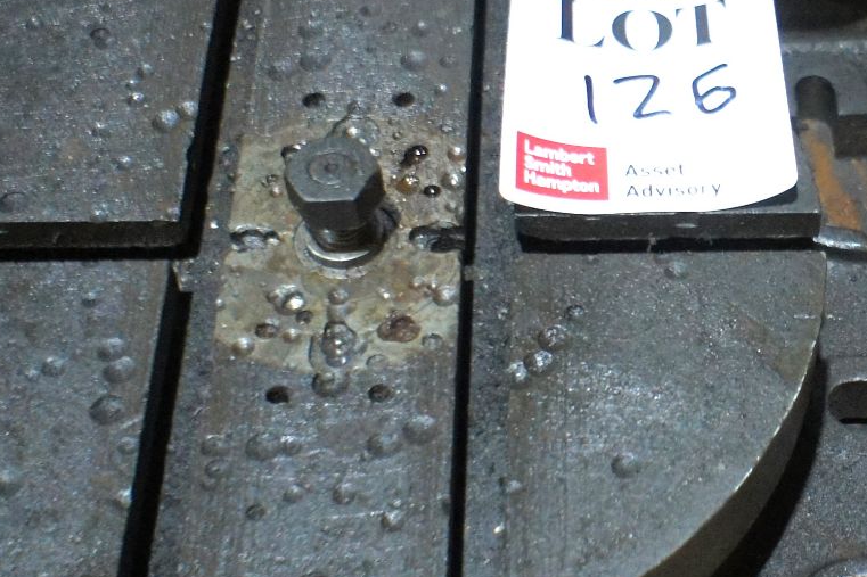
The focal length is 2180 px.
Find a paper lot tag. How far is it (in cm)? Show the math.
Location: (645, 97)
Edges: (507, 90), (786, 104)
Size in pixels = √((786 − 507)² + (104 − 90)²) = 279 px
True size ≈ 9.8 cm
Depth = focal length × true size ÷ size in pixels = 2180 × 9.8 ÷ 279 = 76.6 cm
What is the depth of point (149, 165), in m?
0.740
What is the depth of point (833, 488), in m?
0.751
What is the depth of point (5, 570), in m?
0.659
